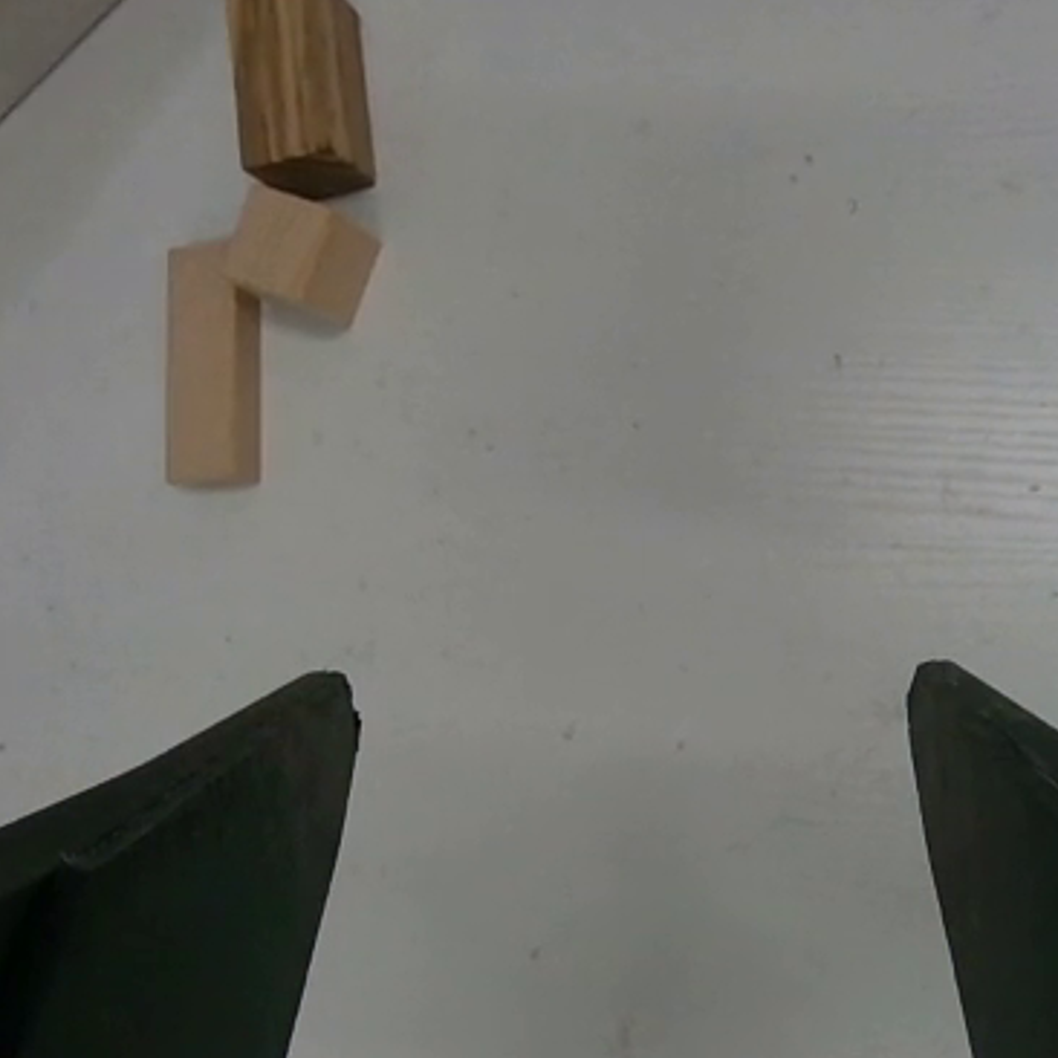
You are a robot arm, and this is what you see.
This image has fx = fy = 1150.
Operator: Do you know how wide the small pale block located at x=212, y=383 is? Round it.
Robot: 3 cm.
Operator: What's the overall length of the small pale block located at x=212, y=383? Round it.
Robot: 8 cm.
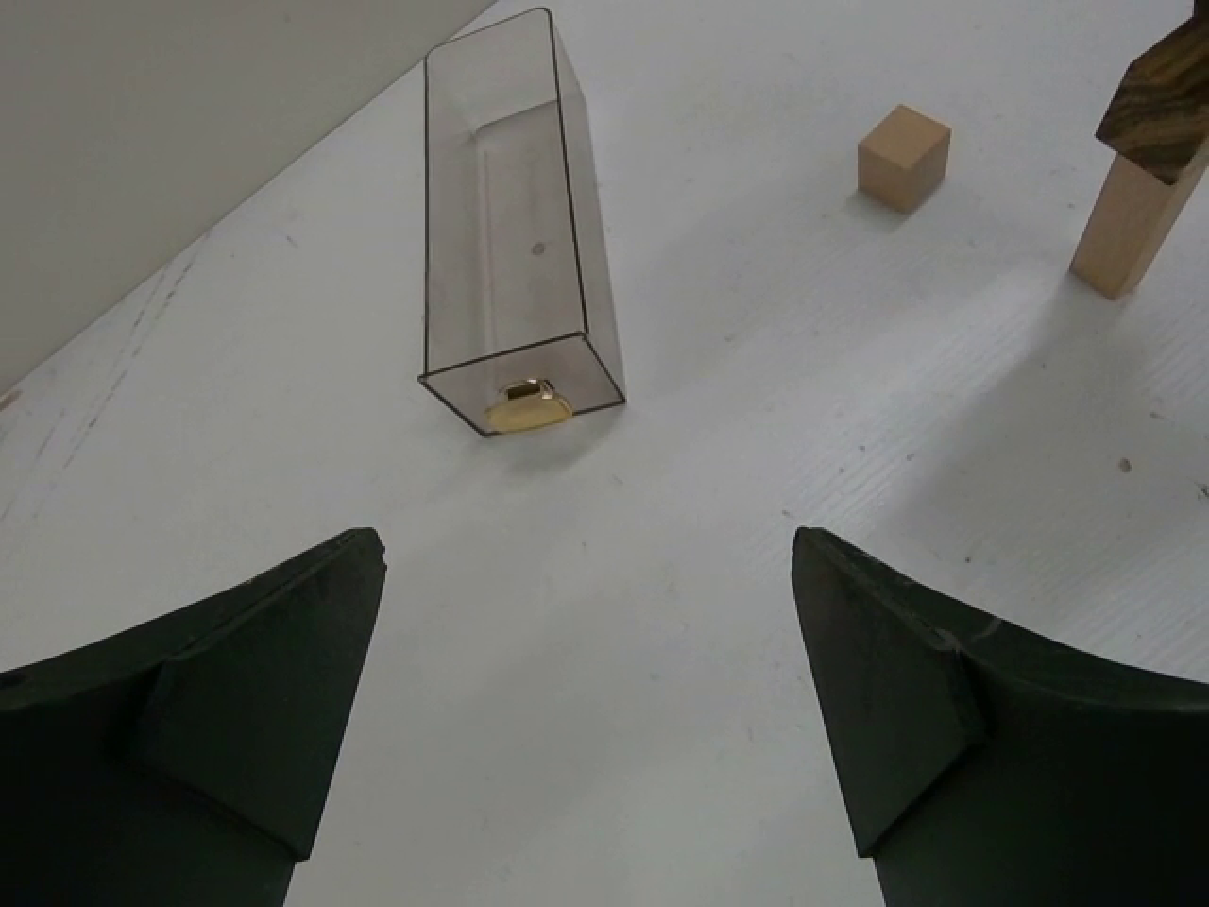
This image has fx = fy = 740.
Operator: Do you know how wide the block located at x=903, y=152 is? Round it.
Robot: 4 cm.
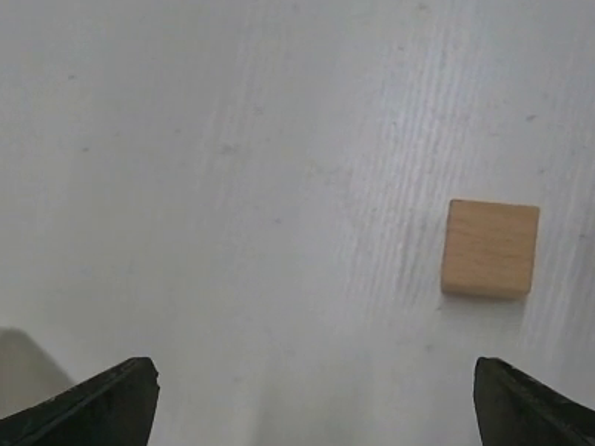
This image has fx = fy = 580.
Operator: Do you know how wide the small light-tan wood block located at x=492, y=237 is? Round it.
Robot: 3 cm.
